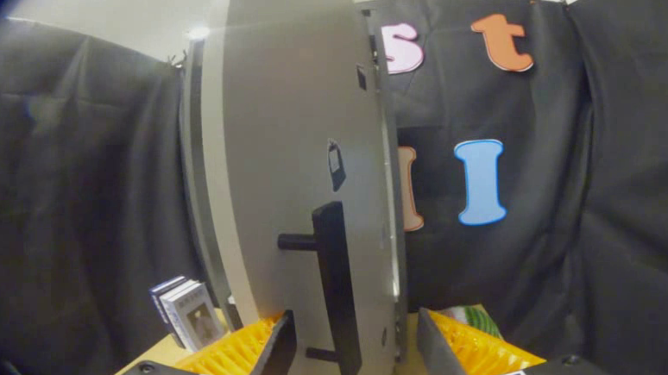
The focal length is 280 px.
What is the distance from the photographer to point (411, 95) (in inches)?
33.81

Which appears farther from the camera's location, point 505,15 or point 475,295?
point 475,295

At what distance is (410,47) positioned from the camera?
2.678ft

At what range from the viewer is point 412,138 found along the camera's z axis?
88.3cm

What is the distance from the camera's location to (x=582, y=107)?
0.604 m

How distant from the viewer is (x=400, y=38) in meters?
0.819

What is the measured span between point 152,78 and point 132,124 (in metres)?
0.243

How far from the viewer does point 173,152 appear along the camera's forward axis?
1008mm

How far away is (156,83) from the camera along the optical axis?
91.0 centimetres

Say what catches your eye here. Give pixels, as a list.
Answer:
- open cabinet door (286, 167)

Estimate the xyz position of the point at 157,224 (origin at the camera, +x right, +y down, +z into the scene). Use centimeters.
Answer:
(-67.0, 14.6, 91.1)

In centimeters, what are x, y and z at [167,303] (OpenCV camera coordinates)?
(-47.4, 35.4, 62.6)

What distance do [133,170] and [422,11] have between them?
1.204 m

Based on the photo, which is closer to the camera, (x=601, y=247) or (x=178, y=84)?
(x=601, y=247)

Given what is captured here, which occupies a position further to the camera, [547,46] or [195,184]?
[547,46]

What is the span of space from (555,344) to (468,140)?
1.086 meters

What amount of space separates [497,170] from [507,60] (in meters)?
0.430

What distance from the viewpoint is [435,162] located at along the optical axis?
870mm
